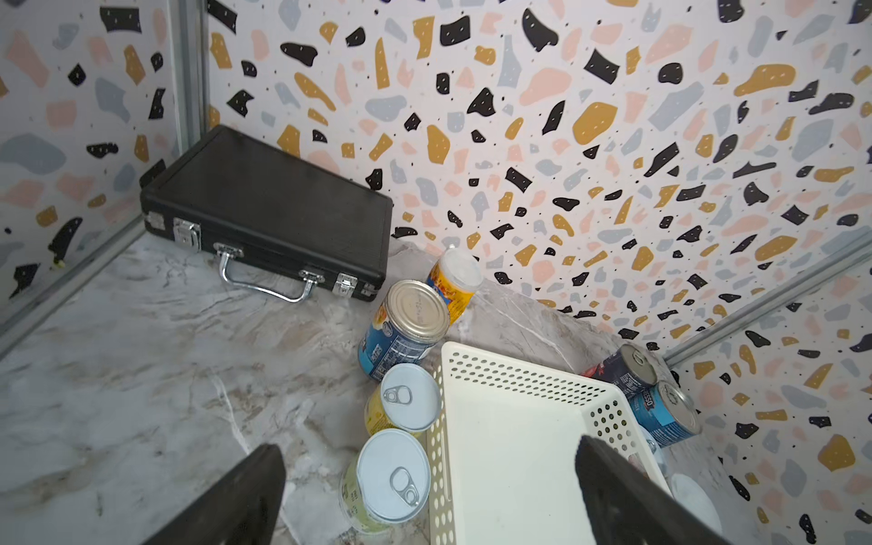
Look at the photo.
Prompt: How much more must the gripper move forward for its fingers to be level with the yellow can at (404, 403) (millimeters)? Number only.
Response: 180

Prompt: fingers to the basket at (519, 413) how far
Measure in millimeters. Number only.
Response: 429

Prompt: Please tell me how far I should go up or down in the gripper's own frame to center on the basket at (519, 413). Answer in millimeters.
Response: 296 down

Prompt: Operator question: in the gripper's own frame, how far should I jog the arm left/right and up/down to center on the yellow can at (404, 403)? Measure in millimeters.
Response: 28 left, then 172 down

